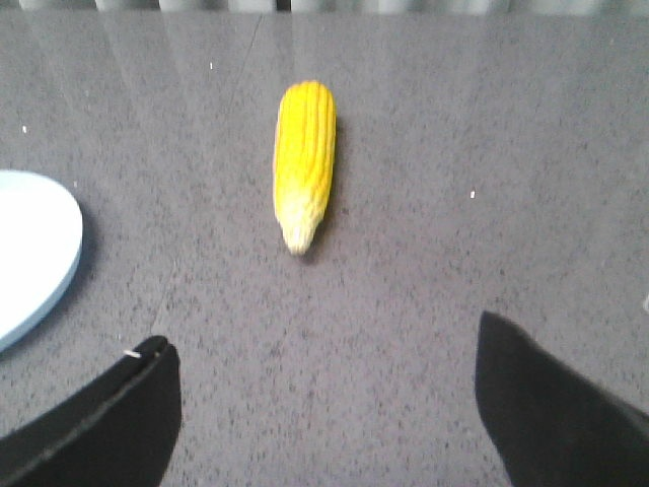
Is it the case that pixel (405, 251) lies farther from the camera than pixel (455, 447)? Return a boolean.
True

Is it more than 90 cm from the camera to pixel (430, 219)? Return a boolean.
False

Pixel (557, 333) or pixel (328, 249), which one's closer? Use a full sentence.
Between pixel (328, 249) and pixel (557, 333), the one more in the foreground is pixel (557, 333).

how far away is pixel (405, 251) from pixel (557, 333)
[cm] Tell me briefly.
Between pixel (557, 333) and pixel (405, 251), the distance is 11.3 cm.

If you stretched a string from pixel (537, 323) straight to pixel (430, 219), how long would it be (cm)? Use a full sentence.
The segment joining pixel (537, 323) and pixel (430, 219) has a length of 11.0 cm.

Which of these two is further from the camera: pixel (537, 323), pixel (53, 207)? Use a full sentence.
In this photo, of pixel (537, 323) and pixel (53, 207), the more distant one is pixel (53, 207).

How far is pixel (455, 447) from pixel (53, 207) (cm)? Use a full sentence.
The segment joining pixel (455, 447) and pixel (53, 207) has a length of 33.7 cm.

